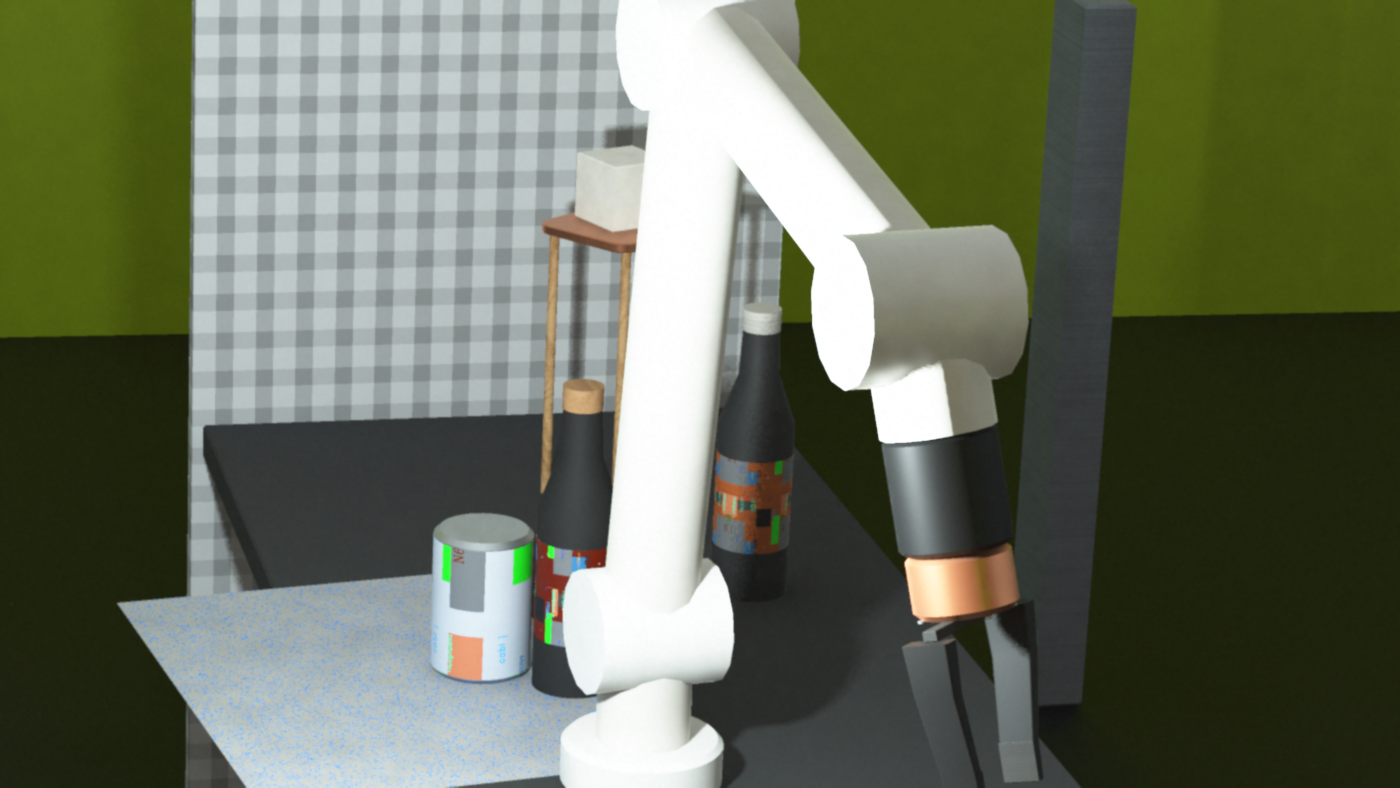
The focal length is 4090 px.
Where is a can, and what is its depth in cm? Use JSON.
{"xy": [481, 598], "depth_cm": 297.9}
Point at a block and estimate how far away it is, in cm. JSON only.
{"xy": [610, 187], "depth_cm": 331.7}
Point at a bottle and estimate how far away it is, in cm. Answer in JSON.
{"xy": [754, 467], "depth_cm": 316.1}
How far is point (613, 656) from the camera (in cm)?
275.7
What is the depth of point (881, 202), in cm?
231.9
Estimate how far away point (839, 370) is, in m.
2.263
